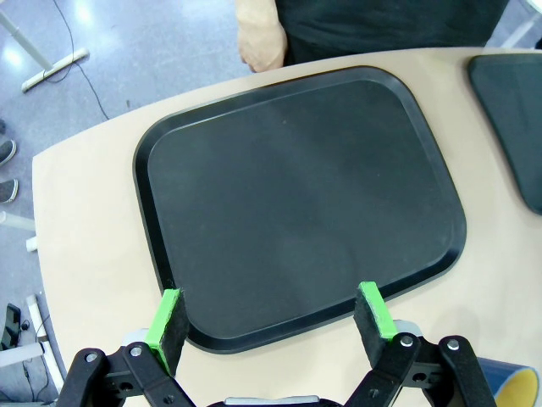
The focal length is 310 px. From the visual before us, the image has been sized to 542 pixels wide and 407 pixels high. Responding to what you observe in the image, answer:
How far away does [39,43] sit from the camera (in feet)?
4.43

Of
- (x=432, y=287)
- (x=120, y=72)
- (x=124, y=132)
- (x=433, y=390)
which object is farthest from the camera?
(x=120, y=72)

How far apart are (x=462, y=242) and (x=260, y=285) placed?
23.3cm

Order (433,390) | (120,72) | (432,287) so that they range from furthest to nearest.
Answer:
(120,72) → (432,287) → (433,390)

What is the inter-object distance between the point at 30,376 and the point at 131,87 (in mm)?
1546

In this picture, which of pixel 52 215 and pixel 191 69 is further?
pixel 191 69

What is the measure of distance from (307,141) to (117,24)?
5.506 feet

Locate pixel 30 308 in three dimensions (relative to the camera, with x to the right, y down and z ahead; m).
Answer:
(-1.135, 0.470, 1.074)

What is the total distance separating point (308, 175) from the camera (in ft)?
1.06

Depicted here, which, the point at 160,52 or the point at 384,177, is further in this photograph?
the point at 160,52

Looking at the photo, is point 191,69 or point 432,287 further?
point 191,69

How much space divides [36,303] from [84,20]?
1619 mm

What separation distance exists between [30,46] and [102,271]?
156.0 cm

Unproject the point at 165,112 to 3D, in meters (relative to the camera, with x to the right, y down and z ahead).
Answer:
(-0.125, -0.115, 0.340)

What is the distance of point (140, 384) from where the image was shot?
0.247 ft

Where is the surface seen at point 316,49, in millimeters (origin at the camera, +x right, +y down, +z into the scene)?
(69, -237, 413)

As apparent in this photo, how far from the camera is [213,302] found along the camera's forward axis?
0.973 feet

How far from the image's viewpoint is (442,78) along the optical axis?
0.36m

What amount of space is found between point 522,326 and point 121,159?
0.57m

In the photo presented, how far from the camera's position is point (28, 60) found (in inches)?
52.09

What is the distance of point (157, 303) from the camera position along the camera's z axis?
29.4cm

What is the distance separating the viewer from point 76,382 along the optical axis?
71 mm

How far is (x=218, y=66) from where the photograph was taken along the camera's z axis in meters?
1.31
